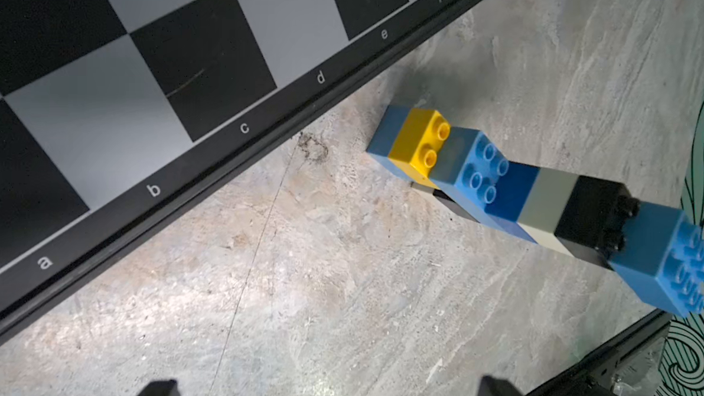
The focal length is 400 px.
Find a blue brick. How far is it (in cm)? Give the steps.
Location: (665, 263)
Edges: (647, 303), (685, 214)
Size in the image = √((685 - 647)² + (303 - 214)²) = 97 px
Physical size ≈ 4.9 cm
Distance = focal length × physical size / size in the image = 400 × 4.9 / 97 = 20.2 cm
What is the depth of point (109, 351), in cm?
18.4
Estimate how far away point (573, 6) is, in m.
0.332
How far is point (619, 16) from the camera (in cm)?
37.6
